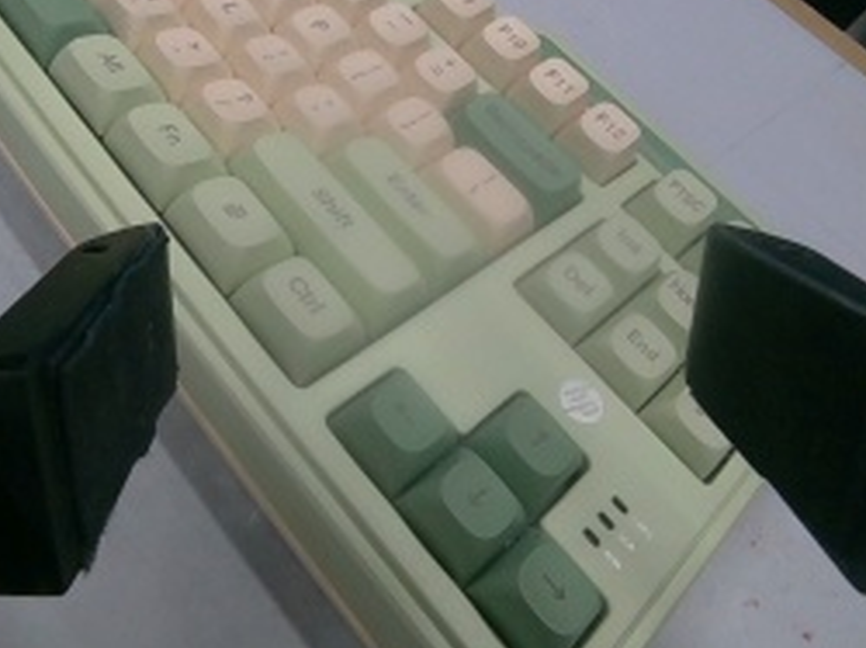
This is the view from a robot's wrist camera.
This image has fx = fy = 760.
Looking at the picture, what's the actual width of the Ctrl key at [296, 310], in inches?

roughly 0.7 inches

